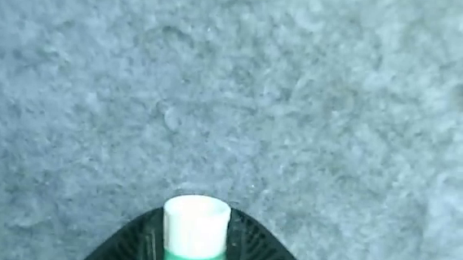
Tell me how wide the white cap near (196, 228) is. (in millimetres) To grasp the white cap near (196, 228), the gripper must open about 19 mm.
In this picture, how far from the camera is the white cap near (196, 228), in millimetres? The white cap near (196, 228) is at a depth of 107 mm.
